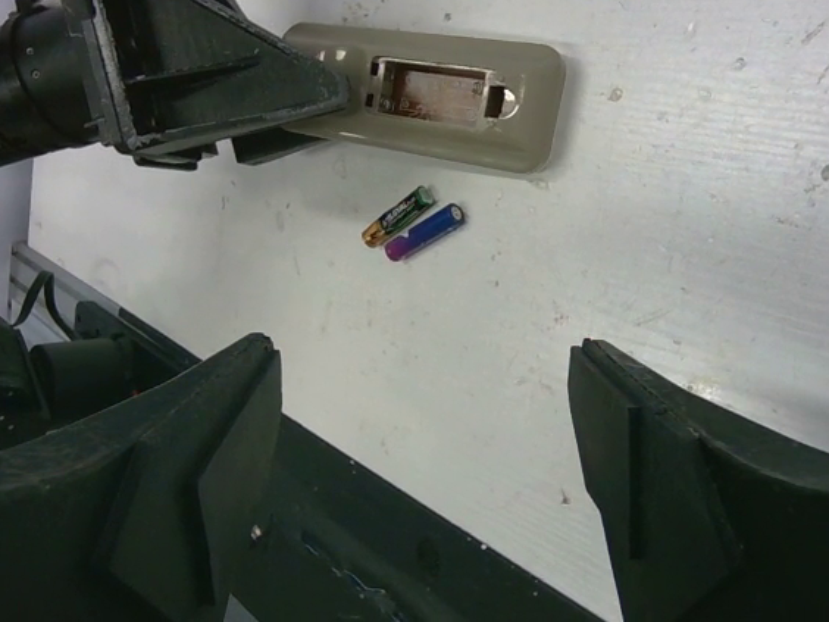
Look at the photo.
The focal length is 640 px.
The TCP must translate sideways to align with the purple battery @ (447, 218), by 0.3 inches to the right.
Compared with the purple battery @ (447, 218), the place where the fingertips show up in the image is lower.
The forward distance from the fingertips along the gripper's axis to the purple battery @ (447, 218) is 4.5 inches.
